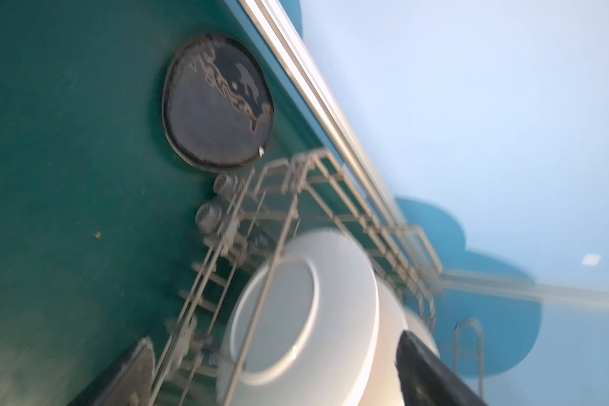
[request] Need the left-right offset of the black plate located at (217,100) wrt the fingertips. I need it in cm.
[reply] 7.3 centimetres left
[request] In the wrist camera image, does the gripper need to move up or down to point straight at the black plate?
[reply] Up
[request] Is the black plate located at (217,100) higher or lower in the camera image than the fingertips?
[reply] Higher
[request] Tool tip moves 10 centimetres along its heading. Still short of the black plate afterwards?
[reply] Yes
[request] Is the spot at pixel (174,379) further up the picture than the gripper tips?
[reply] No
